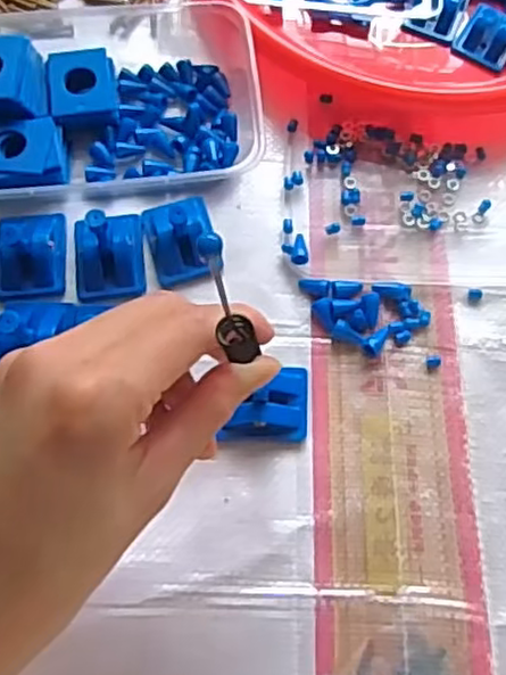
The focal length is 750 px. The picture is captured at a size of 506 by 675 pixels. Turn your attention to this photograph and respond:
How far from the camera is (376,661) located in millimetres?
340

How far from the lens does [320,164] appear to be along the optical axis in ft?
1.346

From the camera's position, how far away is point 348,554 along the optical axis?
1.156 ft

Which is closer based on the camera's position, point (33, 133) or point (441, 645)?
point (441, 645)

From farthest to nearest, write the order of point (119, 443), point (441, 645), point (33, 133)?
point (33, 133) → point (441, 645) → point (119, 443)

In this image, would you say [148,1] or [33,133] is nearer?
[33,133]

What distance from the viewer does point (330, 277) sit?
1.285ft

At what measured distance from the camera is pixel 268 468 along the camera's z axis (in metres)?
0.366

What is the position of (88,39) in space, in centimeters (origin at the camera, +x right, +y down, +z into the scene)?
(-10.1, -18.2, 44.3)

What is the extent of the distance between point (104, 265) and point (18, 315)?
0.048 meters

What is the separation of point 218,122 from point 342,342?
5.57 inches

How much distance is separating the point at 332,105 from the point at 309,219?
75 millimetres

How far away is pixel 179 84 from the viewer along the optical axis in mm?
424

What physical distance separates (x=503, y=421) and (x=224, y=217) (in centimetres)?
17.7

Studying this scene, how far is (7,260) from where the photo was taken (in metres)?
0.388

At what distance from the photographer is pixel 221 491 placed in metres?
0.362

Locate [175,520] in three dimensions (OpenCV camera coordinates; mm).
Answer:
(-33, 77, 358)

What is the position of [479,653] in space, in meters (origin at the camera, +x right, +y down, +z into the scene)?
(0.097, 0.130, 0.339)

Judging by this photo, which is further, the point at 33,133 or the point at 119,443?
the point at 33,133

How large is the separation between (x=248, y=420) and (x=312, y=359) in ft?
0.157

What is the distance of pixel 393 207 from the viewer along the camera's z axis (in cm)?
40.4

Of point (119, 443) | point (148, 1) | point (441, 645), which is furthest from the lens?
point (148, 1)

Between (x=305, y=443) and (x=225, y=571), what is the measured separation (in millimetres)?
64
